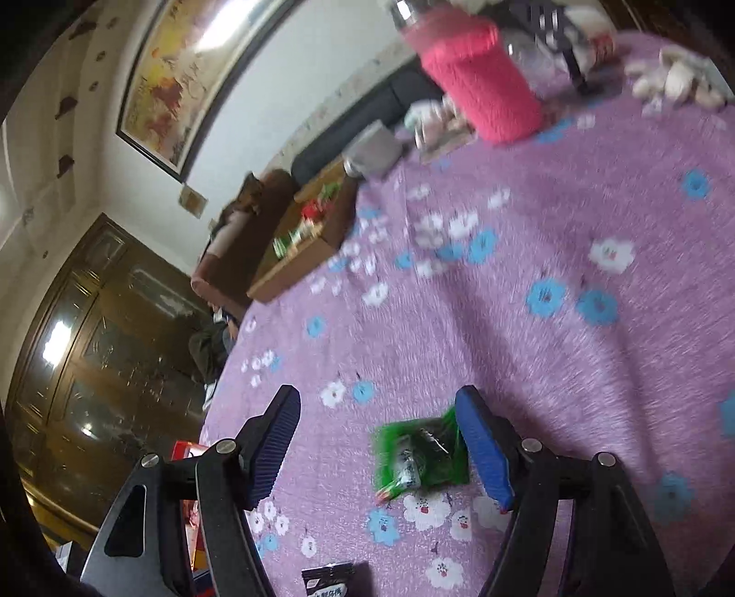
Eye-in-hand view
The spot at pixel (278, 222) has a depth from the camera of 4.9 ft.
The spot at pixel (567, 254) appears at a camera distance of 0.4 ft.
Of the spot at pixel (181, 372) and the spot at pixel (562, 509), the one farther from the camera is the spot at pixel (181, 372).
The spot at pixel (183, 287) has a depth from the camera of 8.9 ft.
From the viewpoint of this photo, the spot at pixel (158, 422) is 6.9 ft away.
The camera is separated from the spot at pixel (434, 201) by 0.8 ft.
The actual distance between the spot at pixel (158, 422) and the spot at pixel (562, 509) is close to 10.6 ft.
